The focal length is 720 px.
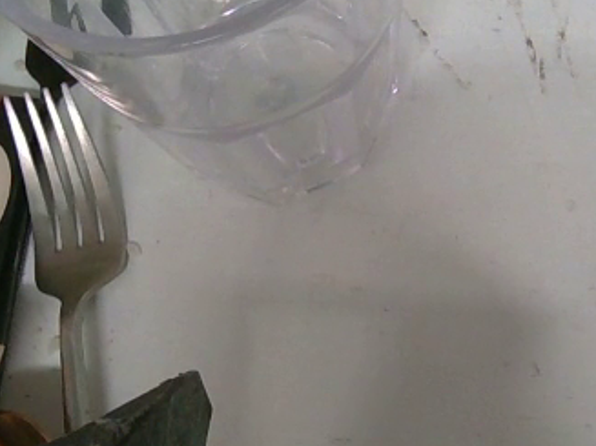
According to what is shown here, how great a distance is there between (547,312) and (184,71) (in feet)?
0.353

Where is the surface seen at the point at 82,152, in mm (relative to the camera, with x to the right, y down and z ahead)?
(-60, -19, 212)

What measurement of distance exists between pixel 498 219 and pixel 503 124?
2.8cm

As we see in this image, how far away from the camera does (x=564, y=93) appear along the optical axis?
0.639 ft

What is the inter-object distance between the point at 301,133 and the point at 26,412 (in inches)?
4.16

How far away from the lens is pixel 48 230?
204 millimetres

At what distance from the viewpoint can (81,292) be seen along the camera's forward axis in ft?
0.651

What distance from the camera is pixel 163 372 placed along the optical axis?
190 mm

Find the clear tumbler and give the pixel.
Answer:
(223,51)

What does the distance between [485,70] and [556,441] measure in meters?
0.103

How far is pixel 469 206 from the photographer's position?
0.619 ft

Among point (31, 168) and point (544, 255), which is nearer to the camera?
point (544, 255)

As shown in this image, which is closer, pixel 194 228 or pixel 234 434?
pixel 234 434

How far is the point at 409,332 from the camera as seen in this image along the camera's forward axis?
180 mm

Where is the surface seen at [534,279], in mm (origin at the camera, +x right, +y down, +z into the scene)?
(61, 14, 178)

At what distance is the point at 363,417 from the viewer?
0.175 metres

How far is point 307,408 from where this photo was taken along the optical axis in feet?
0.586
